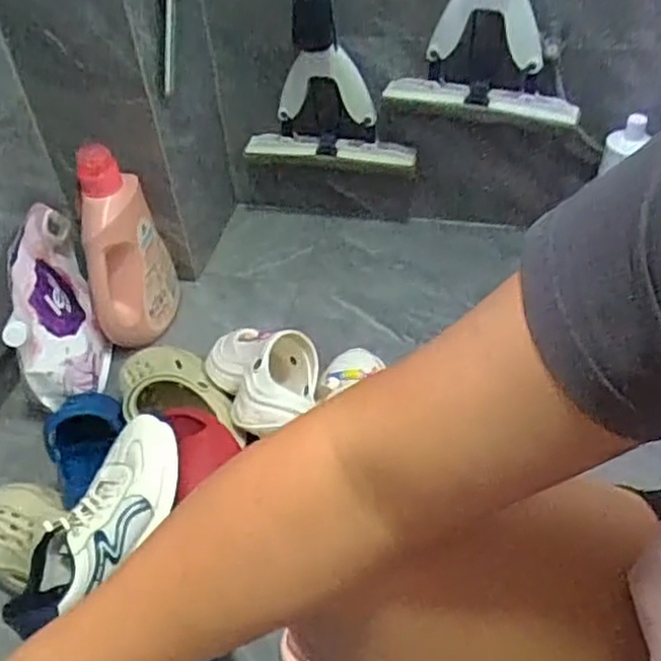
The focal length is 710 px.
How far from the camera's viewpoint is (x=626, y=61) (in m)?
1.179

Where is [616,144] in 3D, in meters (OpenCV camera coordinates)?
(0.470, -0.305, 1.158)

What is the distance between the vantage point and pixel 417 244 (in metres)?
1.368

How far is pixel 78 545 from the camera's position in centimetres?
74.3

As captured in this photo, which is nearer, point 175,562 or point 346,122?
point 175,562

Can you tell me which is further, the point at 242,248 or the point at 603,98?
the point at 242,248

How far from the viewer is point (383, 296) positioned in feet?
4.241

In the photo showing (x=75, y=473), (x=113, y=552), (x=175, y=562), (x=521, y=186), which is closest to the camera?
(x=175, y=562)

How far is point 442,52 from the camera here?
112.9 centimetres

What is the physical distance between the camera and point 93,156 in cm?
101.6

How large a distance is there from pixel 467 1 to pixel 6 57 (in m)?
0.684

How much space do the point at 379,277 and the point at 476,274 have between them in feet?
0.635

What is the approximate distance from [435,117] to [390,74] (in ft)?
0.819

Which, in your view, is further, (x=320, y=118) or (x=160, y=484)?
(x=320, y=118)

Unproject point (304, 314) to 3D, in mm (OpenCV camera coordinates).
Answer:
(-47, -28, 1270)

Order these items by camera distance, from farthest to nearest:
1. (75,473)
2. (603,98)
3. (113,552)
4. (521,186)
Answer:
(521,186) > (603,98) > (75,473) > (113,552)

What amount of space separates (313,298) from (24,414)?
519 millimetres

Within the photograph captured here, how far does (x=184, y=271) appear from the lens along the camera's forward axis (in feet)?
4.289

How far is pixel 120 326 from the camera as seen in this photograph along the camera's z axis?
3.809 feet

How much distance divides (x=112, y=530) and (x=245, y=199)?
0.814 metres

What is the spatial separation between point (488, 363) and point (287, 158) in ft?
3.623

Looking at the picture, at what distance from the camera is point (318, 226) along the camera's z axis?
148.4 centimetres

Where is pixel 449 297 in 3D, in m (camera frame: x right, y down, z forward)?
(0.219, -0.061, 1.298)
